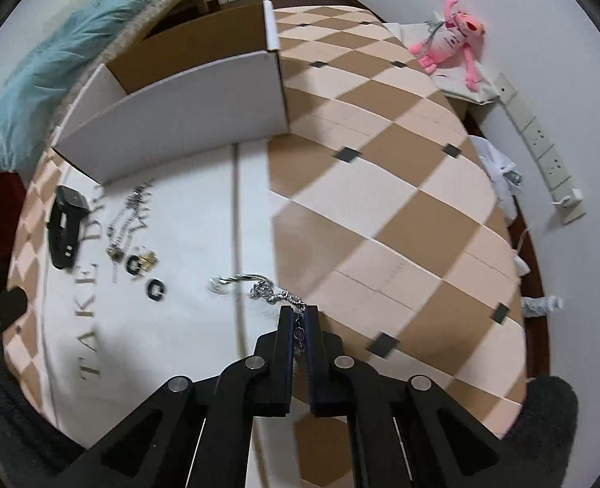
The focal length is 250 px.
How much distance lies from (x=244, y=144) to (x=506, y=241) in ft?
0.662

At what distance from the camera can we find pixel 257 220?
14.8cm

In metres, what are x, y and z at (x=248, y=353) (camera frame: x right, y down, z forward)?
(-0.028, 0.060, 0.125)

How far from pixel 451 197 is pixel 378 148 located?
0.060 metres

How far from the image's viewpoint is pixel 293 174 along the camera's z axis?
15.6 centimetres

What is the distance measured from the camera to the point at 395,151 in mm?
156

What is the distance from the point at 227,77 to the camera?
11.1cm

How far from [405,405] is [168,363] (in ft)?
0.435

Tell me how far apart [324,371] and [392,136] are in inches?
6.26

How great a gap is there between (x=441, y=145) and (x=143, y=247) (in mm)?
230

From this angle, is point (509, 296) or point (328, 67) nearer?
point (509, 296)

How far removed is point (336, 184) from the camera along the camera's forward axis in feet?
0.496

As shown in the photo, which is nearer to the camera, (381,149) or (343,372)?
(343,372)

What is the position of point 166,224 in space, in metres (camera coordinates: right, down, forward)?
(-0.091, -0.014, 0.153)

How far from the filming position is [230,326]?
5.11 inches

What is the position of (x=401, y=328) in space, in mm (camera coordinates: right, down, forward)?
(56, 46, 122)

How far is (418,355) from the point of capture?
11.7 centimetres

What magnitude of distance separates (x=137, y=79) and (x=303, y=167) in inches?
8.52

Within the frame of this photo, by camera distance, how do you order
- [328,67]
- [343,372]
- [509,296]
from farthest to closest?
[328,67]
[509,296]
[343,372]

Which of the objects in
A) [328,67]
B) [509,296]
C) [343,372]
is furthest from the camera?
[328,67]

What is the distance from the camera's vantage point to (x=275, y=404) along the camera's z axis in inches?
2.51

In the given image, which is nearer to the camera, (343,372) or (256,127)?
(343,372)

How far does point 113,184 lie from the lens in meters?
0.170
